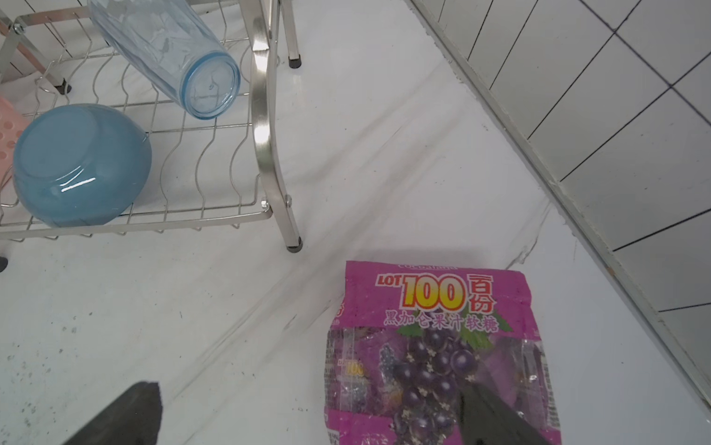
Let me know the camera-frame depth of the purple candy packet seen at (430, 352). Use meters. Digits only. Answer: 0.213
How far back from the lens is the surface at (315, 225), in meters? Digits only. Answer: 0.311
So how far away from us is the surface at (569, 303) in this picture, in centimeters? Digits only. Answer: 29.3
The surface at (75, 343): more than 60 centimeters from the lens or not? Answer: no
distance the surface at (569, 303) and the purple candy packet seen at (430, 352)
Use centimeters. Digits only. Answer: 15.4
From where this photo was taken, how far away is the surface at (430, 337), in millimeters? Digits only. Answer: 216
